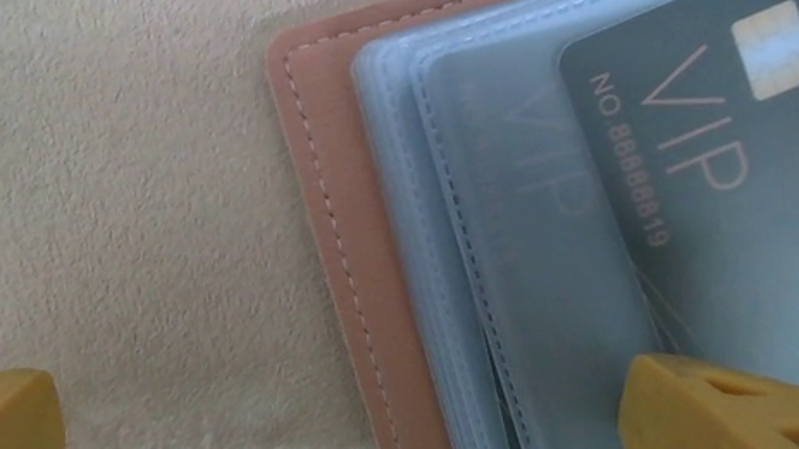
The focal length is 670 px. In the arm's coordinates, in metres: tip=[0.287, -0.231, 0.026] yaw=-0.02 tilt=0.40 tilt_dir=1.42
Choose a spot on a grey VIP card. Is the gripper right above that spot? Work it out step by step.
Grey VIP card: at (715, 202)
Where the gripper would land: (330, 362)
Offset right in the picture ≈ 0.052 m
Offset up in the picture ≈ 0.026 m
Picture right, in the arm's axes = (cos(yaw), sin(yaw)) = (cos(-0.02), sin(-0.02)) = (1.000, -0.020)
Picture up, in the arm's axes = (-sin(yaw), cos(yaw)) = (0.020, 1.000)
Move = offset right · picture right + offset up · picture up = 0.052 · (1.000, -0.020) + 0.026 · (0.020, 1.000) = (0.053, 0.025) m
New position = tip + move = (0.287, -0.231) + (0.053, 0.025) = (0.340, -0.206) m
Distance to move = √(0.053² + 0.025²) = 0.059 m
Lined up (within 0.02 m)? 0.059 ≥ 0.02, so no
